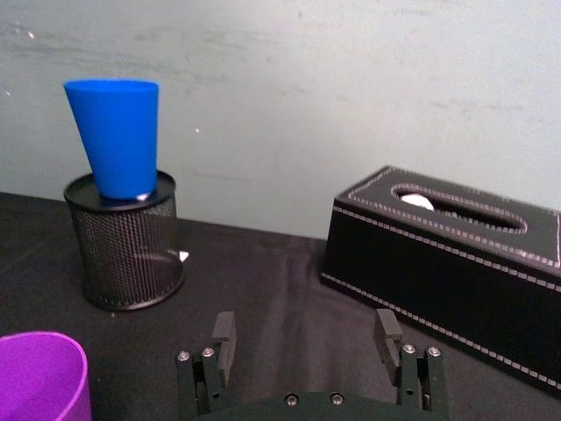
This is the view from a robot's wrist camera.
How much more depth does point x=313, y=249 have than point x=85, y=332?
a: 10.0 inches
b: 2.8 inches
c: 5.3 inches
c
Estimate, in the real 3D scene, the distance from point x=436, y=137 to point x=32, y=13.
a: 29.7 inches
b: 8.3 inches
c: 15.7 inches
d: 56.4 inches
a
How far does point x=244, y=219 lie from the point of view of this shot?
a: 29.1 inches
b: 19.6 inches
a
